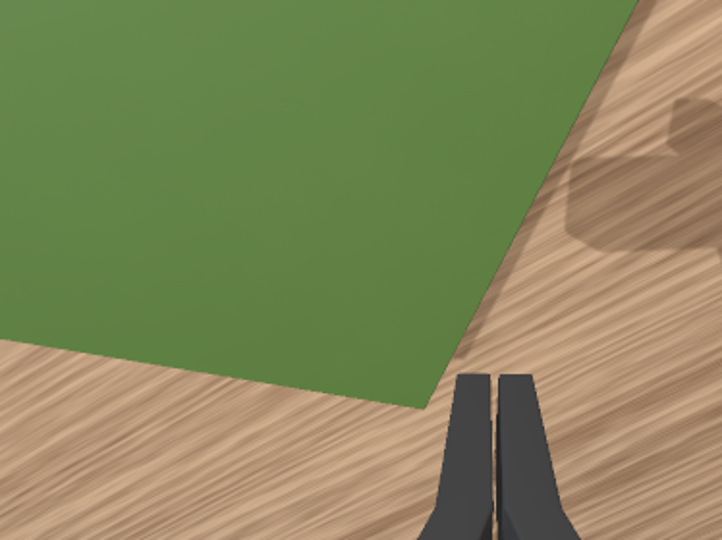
What's the left-right separation from the fingertips to the box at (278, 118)?
A) left: 5.2 cm B) right: 5.2 cm
Answer:
A
What's the left-right separation from the fingertips to the spot at (51, 350)?
A) right: 15.2 cm B) left: 15.2 cm
Answer:
B
If the hand keeps moving straight where it points, how far until the fingertips are level with the box?
A) 19.9 cm B) 35.6 cm C) 11.2 cm D) 63.6 cm
Answer:
C
